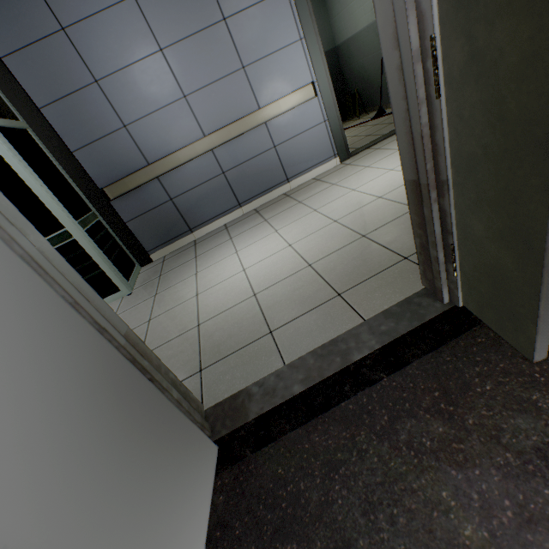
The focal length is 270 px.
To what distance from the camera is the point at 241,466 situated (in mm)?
1148

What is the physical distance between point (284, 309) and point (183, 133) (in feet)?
9.55

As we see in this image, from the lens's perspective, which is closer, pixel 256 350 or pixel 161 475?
pixel 161 475

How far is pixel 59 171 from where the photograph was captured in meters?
3.28

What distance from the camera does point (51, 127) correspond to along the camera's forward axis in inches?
124

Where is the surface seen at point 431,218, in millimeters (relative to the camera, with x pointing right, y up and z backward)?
(661, 237, -1158)

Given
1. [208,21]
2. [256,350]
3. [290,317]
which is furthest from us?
[208,21]

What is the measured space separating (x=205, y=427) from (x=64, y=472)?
73 cm

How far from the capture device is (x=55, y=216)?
9.27ft

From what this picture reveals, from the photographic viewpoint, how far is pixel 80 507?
652mm

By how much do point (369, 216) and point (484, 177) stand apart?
1.62 metres

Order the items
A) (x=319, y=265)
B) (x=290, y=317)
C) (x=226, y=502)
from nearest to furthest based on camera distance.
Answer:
(x=226, y=502)
(x=290, y=317)
(x=319, y=265)

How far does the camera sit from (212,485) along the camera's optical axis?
112 centimetres

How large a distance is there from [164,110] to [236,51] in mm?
1123

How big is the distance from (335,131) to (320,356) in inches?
144

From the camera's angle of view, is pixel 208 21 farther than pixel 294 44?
No

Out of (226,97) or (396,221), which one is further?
(226,97)

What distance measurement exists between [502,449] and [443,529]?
0.31 m

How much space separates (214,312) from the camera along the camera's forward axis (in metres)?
2.21

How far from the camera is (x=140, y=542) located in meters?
0.76

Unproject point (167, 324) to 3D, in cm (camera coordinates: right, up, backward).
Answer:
(-92, -43, -237)

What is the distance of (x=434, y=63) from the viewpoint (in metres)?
0.83

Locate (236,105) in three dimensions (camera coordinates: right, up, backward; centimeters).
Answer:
(-49, 220, -356)
